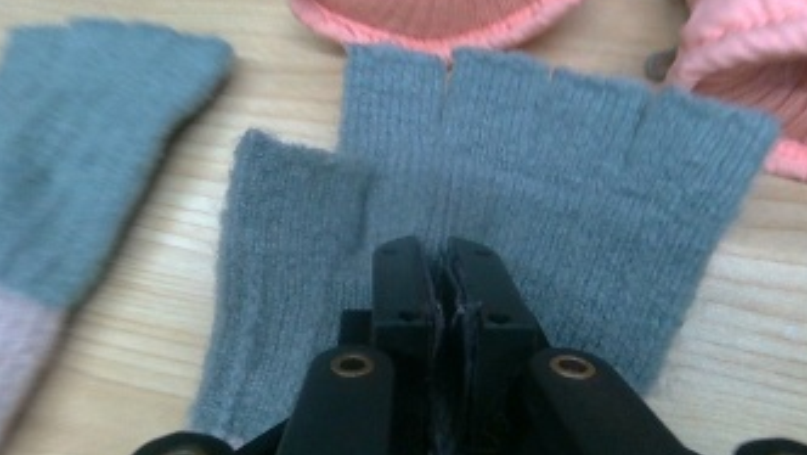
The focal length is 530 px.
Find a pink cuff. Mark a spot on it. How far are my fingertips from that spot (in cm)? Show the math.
Where the fingertips would meet: at (419, 300), depth ≈ 11.2 cm
Pink cuff: at (424, 10), depth ≈ 16.8 cm
Ahead = object depth - fingertip depth = 16.8 - 11.2 = 5.6 cm
Right of the fingertips ≈ 0.6 cm
Down from the fingertips ≈ -8.8 cm
Distance = √(ahead² + right² + down²) = √(5.6² + 0.6² + (-8.8)²) = 10.4 cm
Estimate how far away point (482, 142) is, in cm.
10.0
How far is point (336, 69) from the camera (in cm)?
18.4
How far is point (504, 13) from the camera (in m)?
0.162
